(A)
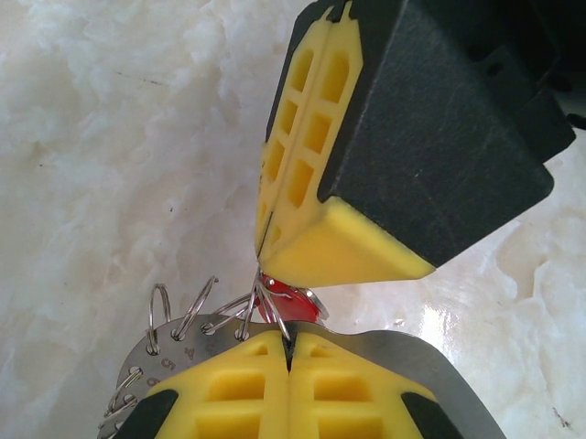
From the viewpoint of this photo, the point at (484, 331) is 18.7 cm away.
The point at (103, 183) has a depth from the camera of 20.2 cm.
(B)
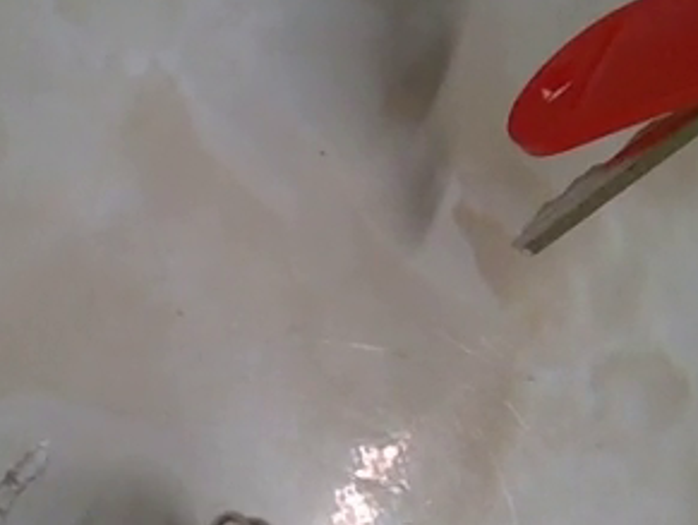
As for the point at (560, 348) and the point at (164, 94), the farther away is the point at (560, 348).
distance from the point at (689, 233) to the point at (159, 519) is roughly 9.3 cm
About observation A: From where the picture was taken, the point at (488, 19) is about 6.8 cm away.
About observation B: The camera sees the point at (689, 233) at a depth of 15.2 cm.
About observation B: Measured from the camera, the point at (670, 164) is 15.3 cm away.
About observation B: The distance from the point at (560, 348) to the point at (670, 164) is 3.8 cm.
